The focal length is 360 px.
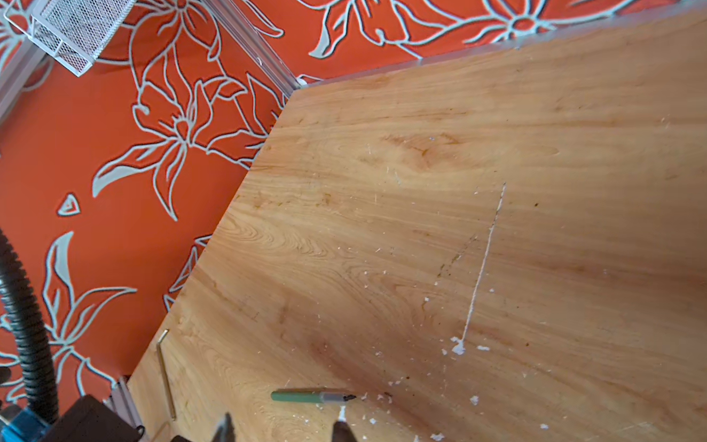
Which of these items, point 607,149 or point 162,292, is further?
point 162,292

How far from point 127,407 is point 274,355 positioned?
1.262 feet

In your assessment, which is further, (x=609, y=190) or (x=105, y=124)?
(x=105, y=124)

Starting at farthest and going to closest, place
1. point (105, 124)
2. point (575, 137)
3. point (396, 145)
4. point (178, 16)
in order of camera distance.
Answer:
point (178, 16), point (105, 124), point (396, 145), point (575, 137)

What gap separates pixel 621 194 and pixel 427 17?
0.364 meters

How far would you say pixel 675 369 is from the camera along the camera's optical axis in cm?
28.6

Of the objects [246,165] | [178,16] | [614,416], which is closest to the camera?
[614,416]

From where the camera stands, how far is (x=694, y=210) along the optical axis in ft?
1.080

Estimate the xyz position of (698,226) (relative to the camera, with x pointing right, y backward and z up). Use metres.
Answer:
(0.248, -0.323, -0.005)

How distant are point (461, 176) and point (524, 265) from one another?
0.130 m

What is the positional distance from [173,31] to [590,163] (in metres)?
0.713

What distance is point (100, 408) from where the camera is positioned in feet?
0.346

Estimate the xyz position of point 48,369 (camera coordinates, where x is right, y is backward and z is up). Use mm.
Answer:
(-115, -113, -53)

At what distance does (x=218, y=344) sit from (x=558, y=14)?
62.9 cm

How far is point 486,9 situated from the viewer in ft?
1.764

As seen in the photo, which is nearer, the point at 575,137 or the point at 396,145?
the point at 575,137

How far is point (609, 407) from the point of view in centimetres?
29.1

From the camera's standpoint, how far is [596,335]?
316 millimetres

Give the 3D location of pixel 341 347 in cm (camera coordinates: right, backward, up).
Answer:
(-1.8, -42.8, -14.1)

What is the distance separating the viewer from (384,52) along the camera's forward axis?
0.674 metres

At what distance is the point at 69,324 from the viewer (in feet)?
1.950

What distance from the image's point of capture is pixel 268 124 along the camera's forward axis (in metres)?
0.865

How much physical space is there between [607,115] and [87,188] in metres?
0.761
